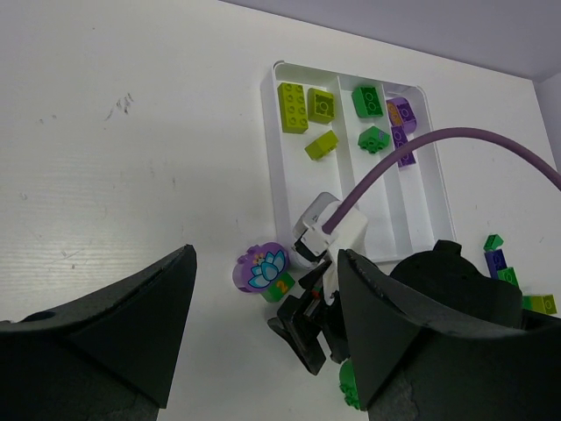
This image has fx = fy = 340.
1. Kindly provide the distance between the point at [315, 15] and the point at [530, 176]. (Unit: cm)
The straight-line distance between the point at [315, 15] and the point at [530, 176] is 53.6 cm.
2. Is the point at [252, 26] at a shallower depth than the point at [495, 25]? Yes or no?
Yes.
3. How far is the point at [315, 15] from me, looking through this camera? (Unit: cm)
Measured from the camera, the point at [315, 15] is 52.1 cm away.
